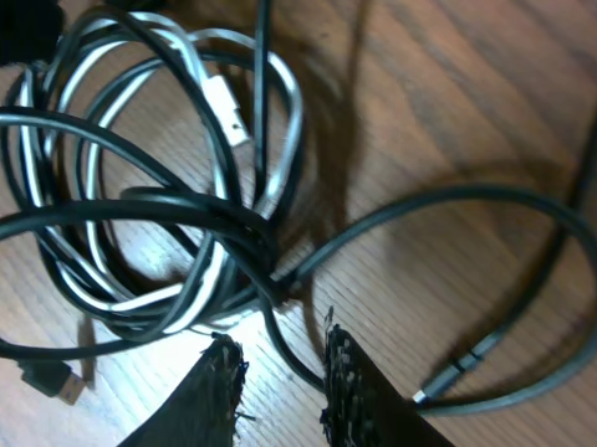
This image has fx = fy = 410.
How far forward is the knot near (258, 253), measured from the fingertips along where the gripper points?
Answer: ~0.036 metres
What is the remaining forward travel for the fingers to reach the small plug near (464, 365)?
Answer: ~0.040 metres
Find the gripper displacement, left-right and up-down in the camera view, that aligns it with the knot near (258, 253).
Answer: 0.005 metres to the left, then 0.011 metres up
Check: the small plug near (464, 365) lies to the left of the end effector?
Answer: no
